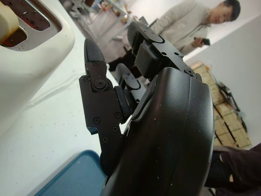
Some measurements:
**distance from the point at <24, 138> to the point at <103, 41>? Report lengths in metres.**
approximately 2.36 m

**distance from the point at <257, 85> to the point at <73, 16>? Report lengths in metres.**
approximately 3.44 m

**distance from the point at <133, 183> to the point at <233, 55>? Report lengths in metres.**
approximately 3.14 m

**Now determine: the point at <24, 138> or the point at <133, 183>, which is farther from the camera?**
the point at <24, 138>

**what is distance of the point at <73, 16> to the camera
Report lengths in metres.**
approximately 1.94 m

